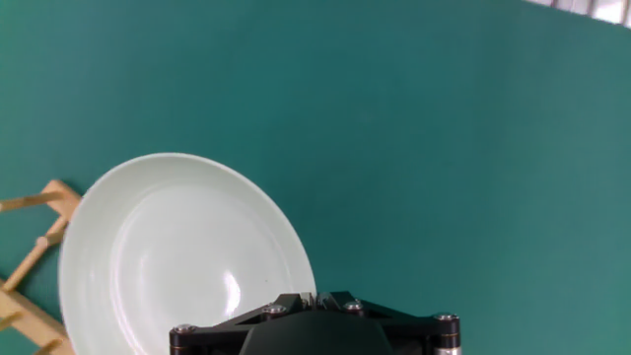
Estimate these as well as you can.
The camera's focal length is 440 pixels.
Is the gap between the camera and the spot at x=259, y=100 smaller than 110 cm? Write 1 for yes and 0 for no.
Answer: 1
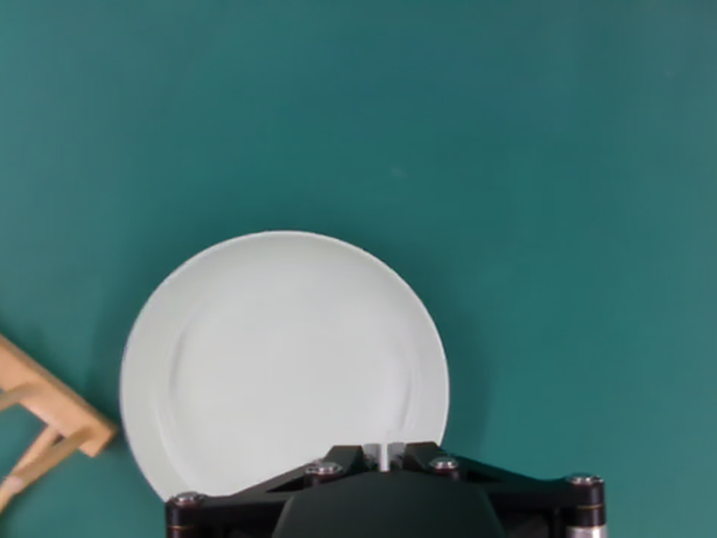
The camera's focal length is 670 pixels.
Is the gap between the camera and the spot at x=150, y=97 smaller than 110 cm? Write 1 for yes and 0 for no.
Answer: 1
